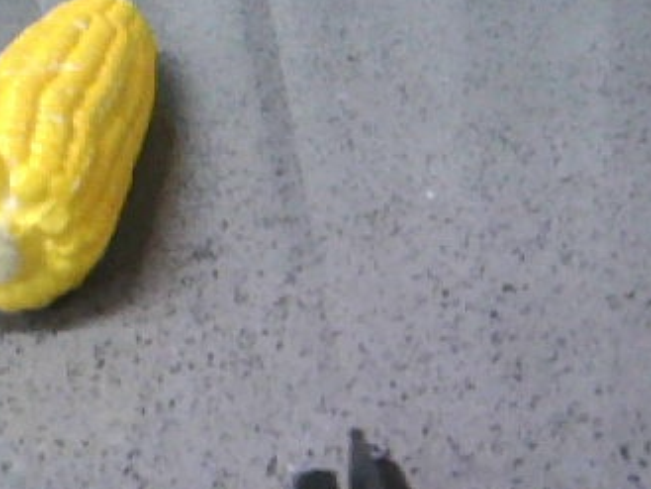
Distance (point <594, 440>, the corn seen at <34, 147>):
14.6 centimeters
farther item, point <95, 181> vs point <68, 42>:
Point <68, 42>
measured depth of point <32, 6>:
50.0 centimeters
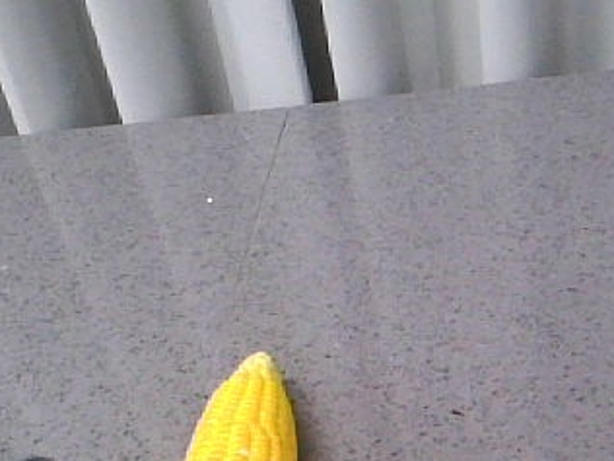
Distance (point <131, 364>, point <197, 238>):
12.1 centimeters
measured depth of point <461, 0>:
71.6 centimeters
